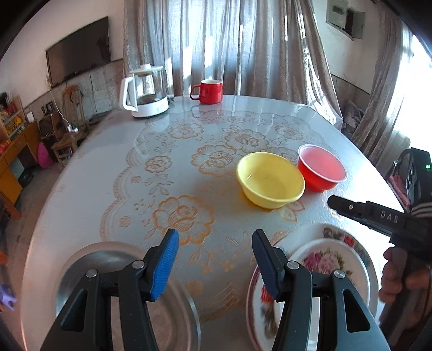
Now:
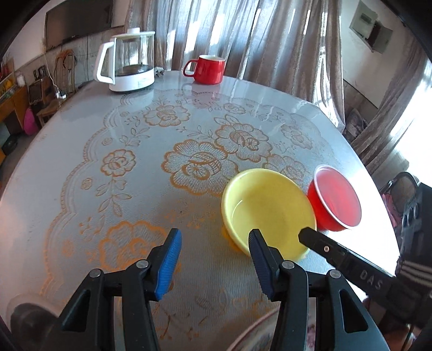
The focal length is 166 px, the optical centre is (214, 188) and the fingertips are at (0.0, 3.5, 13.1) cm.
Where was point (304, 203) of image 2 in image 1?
[295, 171]
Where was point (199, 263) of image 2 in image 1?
[228, 216]
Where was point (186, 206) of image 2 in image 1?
[213, 183]
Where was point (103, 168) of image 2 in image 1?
[147, 168]
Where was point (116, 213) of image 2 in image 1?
[164, 193]
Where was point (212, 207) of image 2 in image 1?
[231, 182]
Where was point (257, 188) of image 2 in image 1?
[259, 165]
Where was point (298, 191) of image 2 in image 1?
[289, 163]
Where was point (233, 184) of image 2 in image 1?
[241, 163]
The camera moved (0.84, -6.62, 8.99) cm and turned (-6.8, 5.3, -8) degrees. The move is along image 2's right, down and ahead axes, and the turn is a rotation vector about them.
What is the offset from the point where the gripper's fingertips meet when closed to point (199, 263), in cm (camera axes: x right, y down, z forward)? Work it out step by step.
Same point in image 1: (228, 216)
Lens distortion: too large to triangulate
Estimated depth ≈ 16.1 cm
Right of the camera ≈ -1.6 cm
Down from the camera ≈ 7.8 cm
Offset = (right, down, depth) - fingertips = (-1.6, 7.8, 16.1) - (0.0, 3.5, 13.1) = (-1.6, 4.3, 3.0) cm
Would closing now pinch that exact spot? no
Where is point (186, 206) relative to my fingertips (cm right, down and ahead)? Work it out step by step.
Same point in image 1: (213, 183)
Lens distortion: small
Without the rotation = (213, 183) rotated by (6.8, -5.3, 8) degrees = (200, 162)
Shift in y = 162 - 206 = -44 px
Pixels from centre = 162 - 188 = -26 px
Depth = (focal length × move down - pixels from centre × move ahead) / shift = (166 × (-6.62) - (-26) × 8.99) / (-44) = (-1098.92 - (-233.74)) / (-44) = -865.18 / (-44) = 19.7 cm
Right of the camera = (x - centre x) × depth / focal length = (186 - 214) × 19.7 / 166 = -3.3 cm
Down from the camera = (y - centre y) × depth / focal length = (206 - 188) × 19.7 / 166 = 2.1 cm
Offset = (right, down, depth) - fingertips = (-3.3, 2.1, 19.7) - (0.0, 3.5, 13.1) = (-3.3, -1.4, 6.6) cm
Would closing now pinch that exact spot? no
